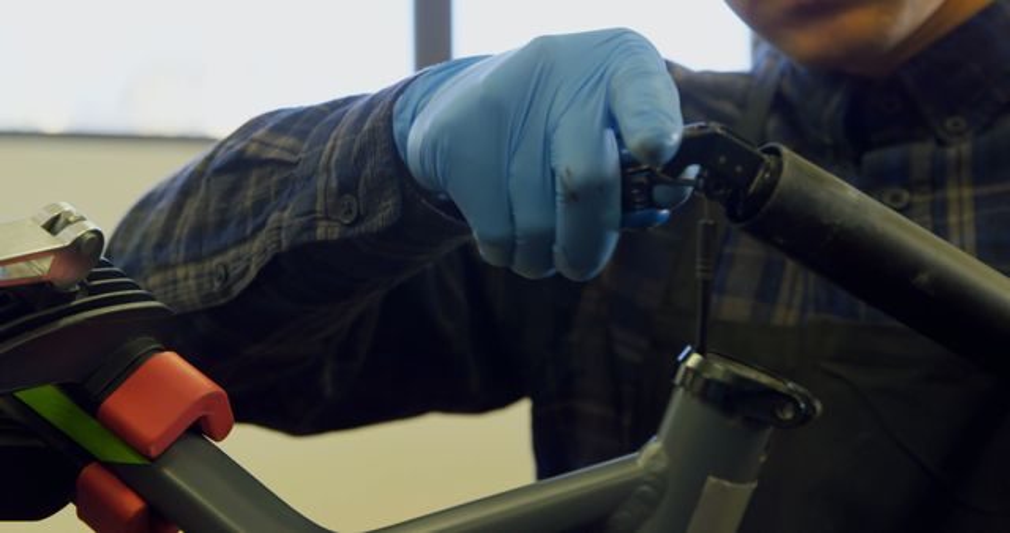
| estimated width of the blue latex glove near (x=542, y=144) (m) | 0.11 |
